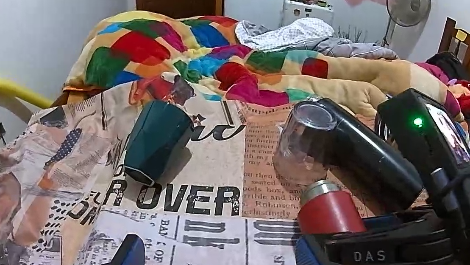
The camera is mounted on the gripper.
> Would the dark green cup be on the left or right hand side of a person facing the camera head-on?
right
> In a left-to-right scan of the image, is the dark green cup met before or after the midpoint?
before
